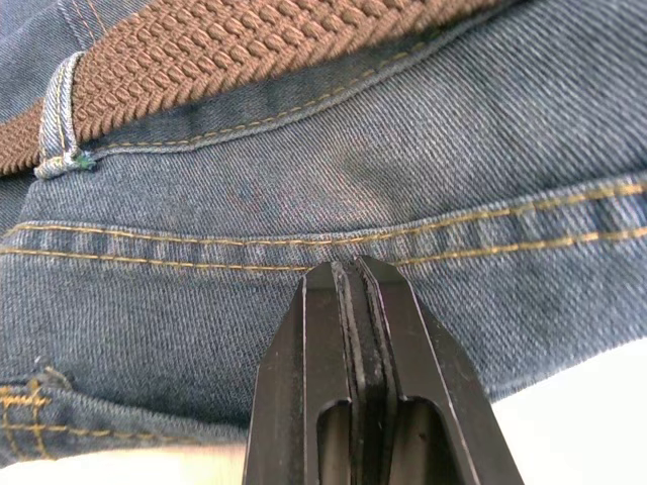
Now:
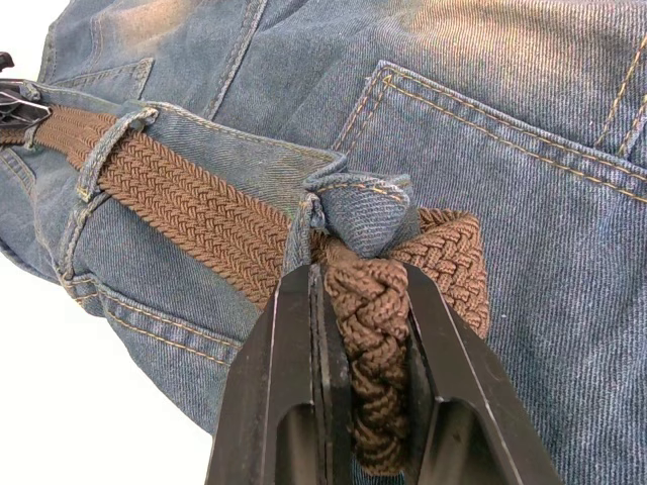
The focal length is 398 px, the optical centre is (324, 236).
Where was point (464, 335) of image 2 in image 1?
on the gripper
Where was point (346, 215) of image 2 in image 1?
moved
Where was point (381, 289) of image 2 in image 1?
moved
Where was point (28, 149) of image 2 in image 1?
out of view
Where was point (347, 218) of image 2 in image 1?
moved
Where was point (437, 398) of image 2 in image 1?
on the gripper
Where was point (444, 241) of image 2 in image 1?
moved
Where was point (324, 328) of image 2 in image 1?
on the gripper
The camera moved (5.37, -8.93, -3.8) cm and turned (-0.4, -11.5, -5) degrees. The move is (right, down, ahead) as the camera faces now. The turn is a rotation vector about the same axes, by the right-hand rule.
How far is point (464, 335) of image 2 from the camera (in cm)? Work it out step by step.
In image 1: it moves with the camera, so can't triangulate
Depth by eye ≈ 6.5 cm
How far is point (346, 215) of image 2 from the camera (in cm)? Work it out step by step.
In image 1: it moved, so can't triangulate
Depth by eye ≈ 9.3 cm
